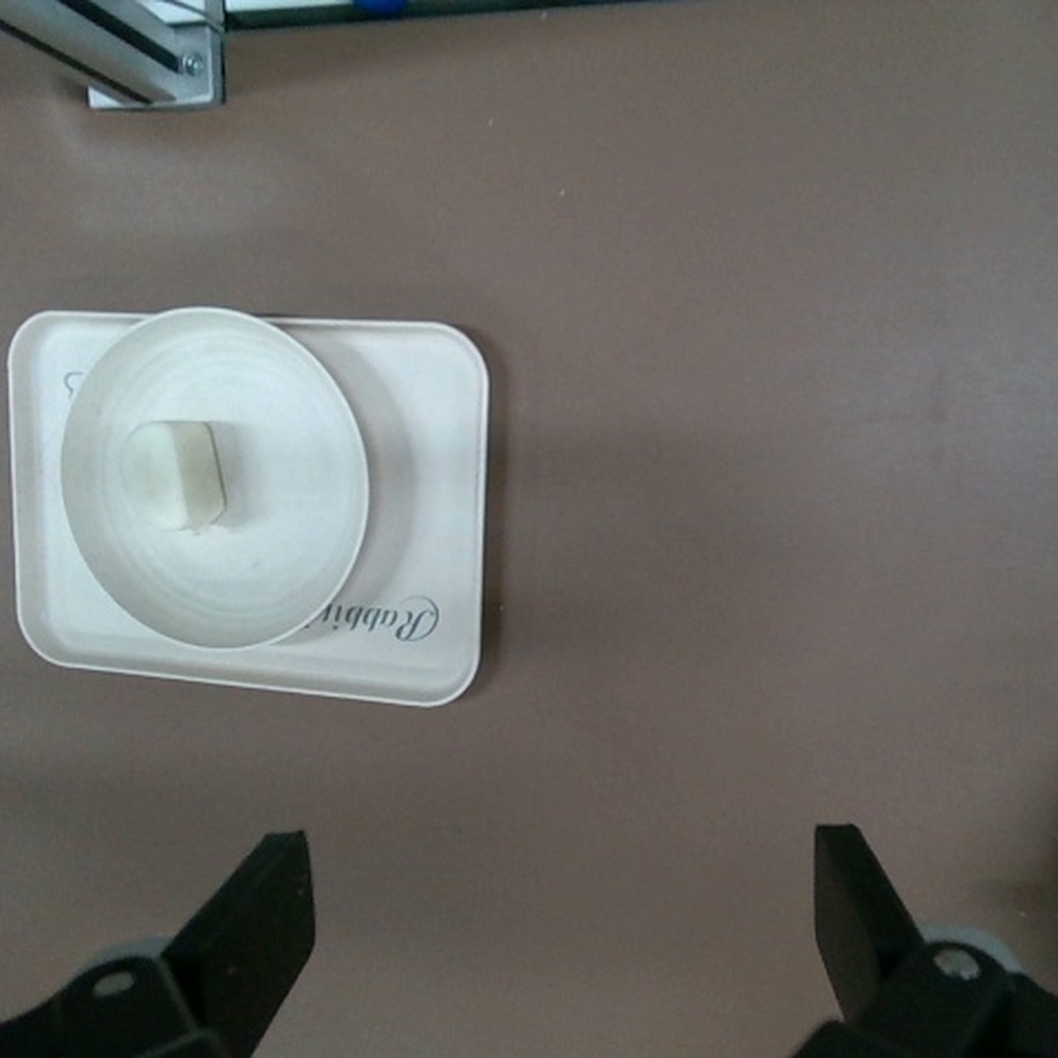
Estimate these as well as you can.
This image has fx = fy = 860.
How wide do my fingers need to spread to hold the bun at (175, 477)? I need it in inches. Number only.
2.3
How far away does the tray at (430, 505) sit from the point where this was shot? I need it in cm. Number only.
49.3
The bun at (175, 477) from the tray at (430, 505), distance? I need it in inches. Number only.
6.1
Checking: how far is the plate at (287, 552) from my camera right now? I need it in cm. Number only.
51.2
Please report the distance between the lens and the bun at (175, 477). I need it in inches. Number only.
19.7
